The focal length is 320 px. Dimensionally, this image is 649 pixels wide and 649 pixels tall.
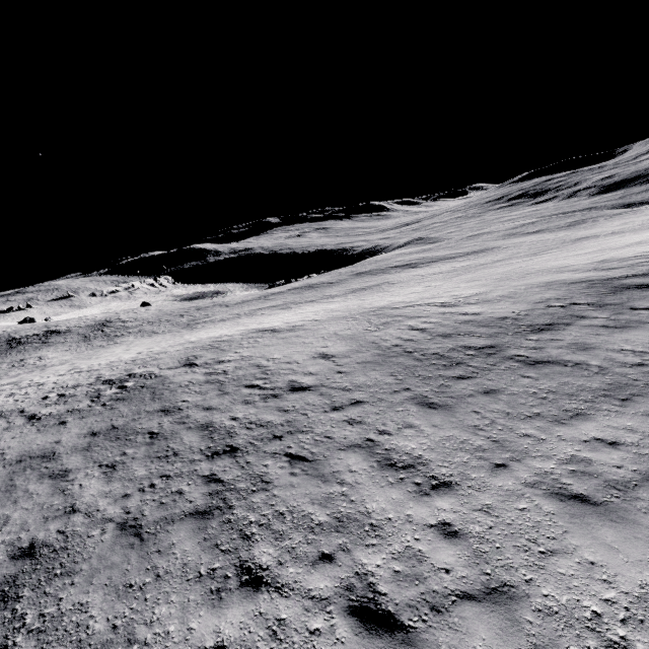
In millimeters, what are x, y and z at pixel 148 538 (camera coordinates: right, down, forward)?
(-3821, 4658, 7047)

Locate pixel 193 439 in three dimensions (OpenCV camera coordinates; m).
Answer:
(-4.22, 3.70, 10.43)

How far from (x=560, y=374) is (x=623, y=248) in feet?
70.0

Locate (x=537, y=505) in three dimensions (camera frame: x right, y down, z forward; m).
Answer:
(3.92, 3.32, 5.96)

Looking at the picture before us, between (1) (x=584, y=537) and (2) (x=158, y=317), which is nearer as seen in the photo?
(1) (x=584, y=537)

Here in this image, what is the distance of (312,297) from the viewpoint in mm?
44844

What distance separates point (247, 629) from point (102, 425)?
10517mm

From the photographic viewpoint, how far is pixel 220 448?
967cm

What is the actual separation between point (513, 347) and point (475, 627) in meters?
9.71

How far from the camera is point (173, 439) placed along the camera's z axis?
1064 centimetres

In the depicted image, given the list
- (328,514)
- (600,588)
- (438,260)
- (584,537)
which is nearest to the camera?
(600,588)

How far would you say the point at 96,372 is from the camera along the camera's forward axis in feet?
68.1

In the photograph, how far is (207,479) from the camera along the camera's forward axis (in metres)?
8.51

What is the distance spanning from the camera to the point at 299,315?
95.2 ft

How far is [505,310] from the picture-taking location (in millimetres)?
16078

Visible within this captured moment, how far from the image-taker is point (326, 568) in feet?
18.6

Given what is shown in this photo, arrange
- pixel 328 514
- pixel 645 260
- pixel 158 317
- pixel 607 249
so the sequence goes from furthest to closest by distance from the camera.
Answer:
pixel 158 317, pixel 607 249, pixel 645 260, pixel 328 514

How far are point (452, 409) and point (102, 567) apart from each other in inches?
353

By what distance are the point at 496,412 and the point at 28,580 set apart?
11.3 metres

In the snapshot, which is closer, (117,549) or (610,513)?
(610,513)

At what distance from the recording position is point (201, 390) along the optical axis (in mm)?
13953

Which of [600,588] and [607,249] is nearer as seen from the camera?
[600,588]

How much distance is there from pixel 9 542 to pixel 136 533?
3385mm
